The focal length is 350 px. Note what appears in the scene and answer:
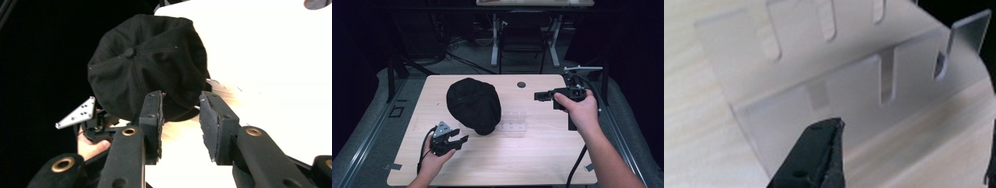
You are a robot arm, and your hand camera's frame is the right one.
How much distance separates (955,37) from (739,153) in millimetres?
147

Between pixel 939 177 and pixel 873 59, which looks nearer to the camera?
pixel 873 59

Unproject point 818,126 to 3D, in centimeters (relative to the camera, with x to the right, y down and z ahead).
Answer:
(-0.3, 1.0, 10.3)

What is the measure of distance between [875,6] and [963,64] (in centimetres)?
7.6

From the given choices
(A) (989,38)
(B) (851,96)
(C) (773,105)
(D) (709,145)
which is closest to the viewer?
(C) (773,105)

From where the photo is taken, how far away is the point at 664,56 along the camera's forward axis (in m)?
0.286

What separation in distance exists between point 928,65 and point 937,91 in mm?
38

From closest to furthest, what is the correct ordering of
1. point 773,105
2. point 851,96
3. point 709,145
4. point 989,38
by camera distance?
point 773,105 < point 851,96 < point 989,38 < point 709,145

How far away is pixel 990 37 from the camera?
0.200 m

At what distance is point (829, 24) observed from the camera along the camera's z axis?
24.4 cm

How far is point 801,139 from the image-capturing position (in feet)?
0.307

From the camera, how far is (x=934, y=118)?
23.4 cm

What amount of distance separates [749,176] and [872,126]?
7.9 cm

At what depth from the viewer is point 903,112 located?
0.224 metres

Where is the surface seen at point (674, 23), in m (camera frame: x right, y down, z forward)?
(-0.123, -0.056, 0.312)

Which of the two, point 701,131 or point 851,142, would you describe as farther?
point 701,131

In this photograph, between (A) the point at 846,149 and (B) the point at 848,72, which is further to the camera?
(A) the point at 846,149

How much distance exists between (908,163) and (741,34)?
12.3 cm

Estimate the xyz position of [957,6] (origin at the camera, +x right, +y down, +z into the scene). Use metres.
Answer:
(0.082, -0.056, 0.220)

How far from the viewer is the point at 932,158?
0.213m

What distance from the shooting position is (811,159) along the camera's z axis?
82mm

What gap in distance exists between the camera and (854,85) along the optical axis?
0.173 m

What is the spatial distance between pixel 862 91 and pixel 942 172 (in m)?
0.077
